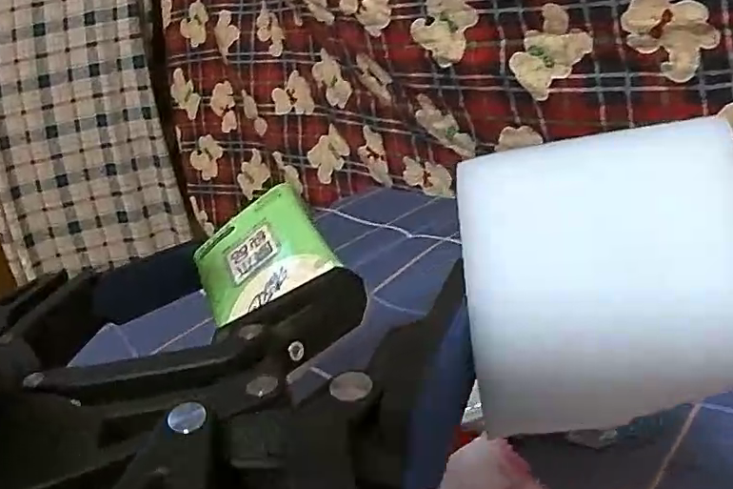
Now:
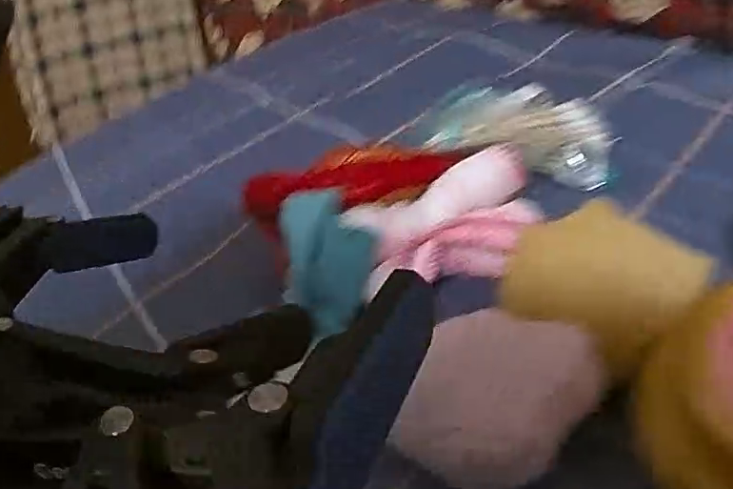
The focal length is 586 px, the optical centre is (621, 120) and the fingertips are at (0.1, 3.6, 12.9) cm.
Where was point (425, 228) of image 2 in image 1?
out of view
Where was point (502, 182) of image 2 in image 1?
[504, 475]
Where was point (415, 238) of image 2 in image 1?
out of view
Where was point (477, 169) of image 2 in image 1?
[474, 460]
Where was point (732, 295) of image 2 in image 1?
out of view
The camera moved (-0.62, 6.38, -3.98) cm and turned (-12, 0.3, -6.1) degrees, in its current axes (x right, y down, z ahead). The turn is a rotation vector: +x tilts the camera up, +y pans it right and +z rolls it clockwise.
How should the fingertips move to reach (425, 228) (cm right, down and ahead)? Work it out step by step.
Match in image 1: out of view, so can't triangulate
Depth by eye ≈ 24.1 cm
Right of the camera ≈ -8.4 cm
Down from the camera ≈ 4.7 cm
From the fingertips = (right, down, depth) - fingertips = (-8.4, 4.7, 24.1) - (0.1, 3.6, 12.9) = (-8.5, 1.1, 11.2) cm
Between the fingers? no
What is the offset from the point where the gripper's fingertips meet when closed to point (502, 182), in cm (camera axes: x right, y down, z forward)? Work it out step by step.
Match in image 1: (504, 475)
Lens distortion: too large to triangulate
Depth by eye ≈ 26.8 cm
Right of the camera = (x - centre x) * depth / focal length = (502 - 621) * 26.8 / 586 = -5.4 cm
Down from the camera = (y - centre y) * depth / focal length = (182 - 120) * 26.8 / 586 = 2.8 cm
From the fingertips = (right, down, depth) - fingertips = (-5.4, 2.8, 26.8) - (0.1, 3.6, 12.9) = (-5.5, -0.8, 13.9) cm
Between the fingers? no
